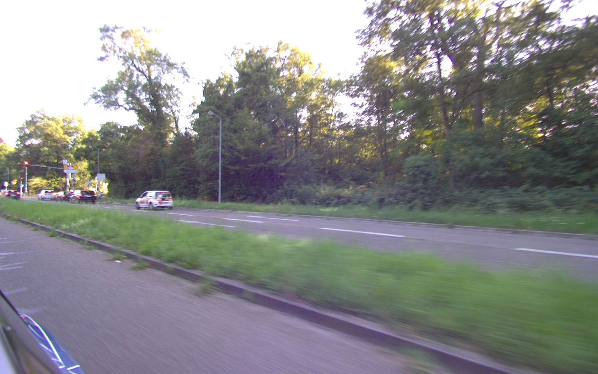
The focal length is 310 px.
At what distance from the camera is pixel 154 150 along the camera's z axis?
4339cm

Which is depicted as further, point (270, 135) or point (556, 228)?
point (270, 135)

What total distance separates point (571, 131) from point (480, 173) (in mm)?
4542

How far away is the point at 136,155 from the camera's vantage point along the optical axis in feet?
133

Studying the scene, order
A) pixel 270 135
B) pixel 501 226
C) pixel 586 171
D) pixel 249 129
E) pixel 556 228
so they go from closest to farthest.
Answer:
pixel 556 228 → pixel 501 226 → pixel 586 171 → pixel 270 135 → pixel 249 129

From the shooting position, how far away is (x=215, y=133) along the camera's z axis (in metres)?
28.1

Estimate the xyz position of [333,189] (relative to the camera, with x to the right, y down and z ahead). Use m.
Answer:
(3.32, 0.30, 26.23)

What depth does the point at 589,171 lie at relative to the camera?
15.4 meters

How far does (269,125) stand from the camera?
92.2 feet

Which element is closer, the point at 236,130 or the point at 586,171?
the point at 586,171

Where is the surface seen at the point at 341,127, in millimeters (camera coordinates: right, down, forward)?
(5699, -6738, 37245)

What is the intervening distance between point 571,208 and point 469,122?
301 inches

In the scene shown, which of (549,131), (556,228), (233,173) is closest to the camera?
(556,228)

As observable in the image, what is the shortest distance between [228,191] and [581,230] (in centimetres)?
2582

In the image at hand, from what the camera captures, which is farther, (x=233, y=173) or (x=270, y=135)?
(x=233, y=173)

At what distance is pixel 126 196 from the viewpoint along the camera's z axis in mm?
45779

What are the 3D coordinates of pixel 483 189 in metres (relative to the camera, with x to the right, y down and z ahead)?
(10.99, 0.18, 18.07)

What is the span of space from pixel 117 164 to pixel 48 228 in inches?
1561

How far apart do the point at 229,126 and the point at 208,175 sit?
265 inches

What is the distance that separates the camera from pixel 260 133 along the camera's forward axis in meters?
25.5

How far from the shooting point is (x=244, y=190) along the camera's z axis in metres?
28.4

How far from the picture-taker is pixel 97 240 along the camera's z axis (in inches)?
335

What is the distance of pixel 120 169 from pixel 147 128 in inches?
260
